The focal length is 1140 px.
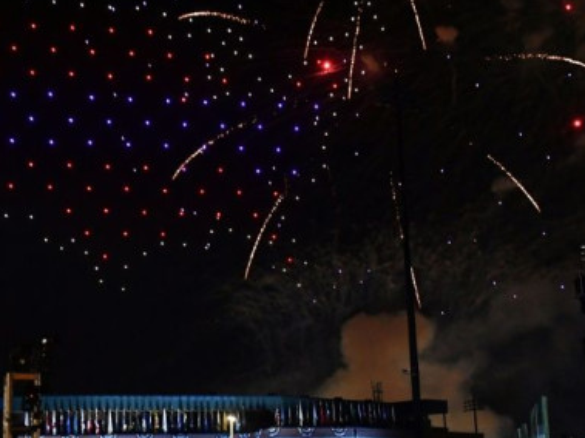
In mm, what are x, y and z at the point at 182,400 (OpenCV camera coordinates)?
(-7539, 12472, 78219)

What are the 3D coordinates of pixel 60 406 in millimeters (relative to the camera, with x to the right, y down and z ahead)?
(-15667, 12691, 76887)

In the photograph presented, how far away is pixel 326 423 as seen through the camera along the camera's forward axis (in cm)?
7720

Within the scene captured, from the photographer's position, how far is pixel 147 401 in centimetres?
7813

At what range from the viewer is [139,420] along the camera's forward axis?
76819mm

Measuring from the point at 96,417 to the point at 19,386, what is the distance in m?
61.6

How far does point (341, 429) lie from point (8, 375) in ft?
187

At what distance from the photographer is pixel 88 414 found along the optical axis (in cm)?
7678

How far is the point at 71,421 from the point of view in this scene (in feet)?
249

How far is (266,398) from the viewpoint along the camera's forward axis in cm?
7821

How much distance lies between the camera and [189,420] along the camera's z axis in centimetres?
7742

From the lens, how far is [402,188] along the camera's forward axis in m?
26.9

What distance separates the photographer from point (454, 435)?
247 ft

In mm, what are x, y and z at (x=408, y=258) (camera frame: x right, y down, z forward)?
(2686, 915, 26454)
